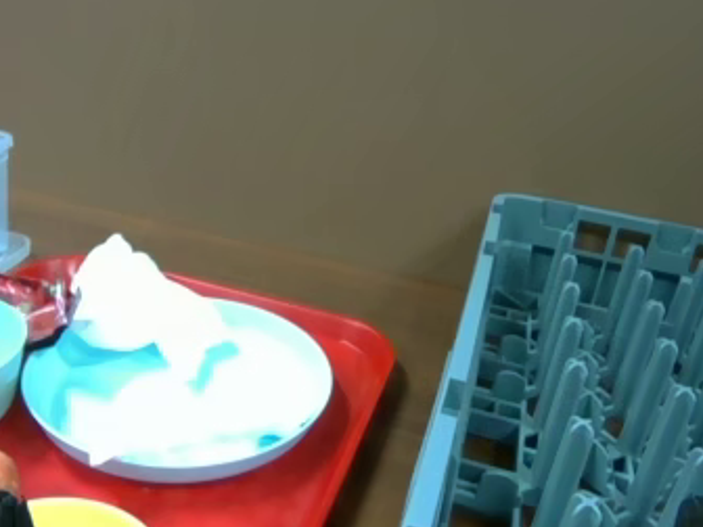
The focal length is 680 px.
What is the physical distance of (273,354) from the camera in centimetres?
47.7

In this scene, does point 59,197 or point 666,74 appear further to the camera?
point 59,197

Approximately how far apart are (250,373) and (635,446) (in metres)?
0.246

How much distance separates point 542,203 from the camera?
0.575 meters

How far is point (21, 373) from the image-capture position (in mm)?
392

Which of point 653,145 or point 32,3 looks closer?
point 653,145

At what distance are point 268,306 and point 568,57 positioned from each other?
0.308 meters

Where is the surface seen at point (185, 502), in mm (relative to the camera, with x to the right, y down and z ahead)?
(-85, 123, 343)

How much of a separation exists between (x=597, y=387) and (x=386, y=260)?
9.31 inches

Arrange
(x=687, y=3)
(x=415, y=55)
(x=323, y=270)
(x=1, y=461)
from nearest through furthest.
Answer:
(x=1, y=461)
(x=687, y=3)
(x=415, y=55)
(x=323, y=270)

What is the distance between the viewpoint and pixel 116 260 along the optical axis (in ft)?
1.630

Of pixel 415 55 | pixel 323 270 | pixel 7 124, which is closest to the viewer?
pixel 415 55

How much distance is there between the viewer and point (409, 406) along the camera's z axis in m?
0.450

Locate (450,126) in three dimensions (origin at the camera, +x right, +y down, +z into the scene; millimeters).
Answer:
(85, -117, 585)

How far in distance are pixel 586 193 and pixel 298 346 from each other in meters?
0.281

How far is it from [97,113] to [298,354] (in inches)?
14.10

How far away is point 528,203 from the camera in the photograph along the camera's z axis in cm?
57.6

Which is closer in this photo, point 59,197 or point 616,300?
point 616,300

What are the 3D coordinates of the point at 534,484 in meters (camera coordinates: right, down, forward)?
(0.100, 0.121, 0.368)

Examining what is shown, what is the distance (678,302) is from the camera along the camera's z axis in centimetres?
56.1

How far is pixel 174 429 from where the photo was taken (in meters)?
0.388

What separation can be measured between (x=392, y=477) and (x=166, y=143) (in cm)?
42.1

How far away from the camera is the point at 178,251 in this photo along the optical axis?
63.5 centimetres
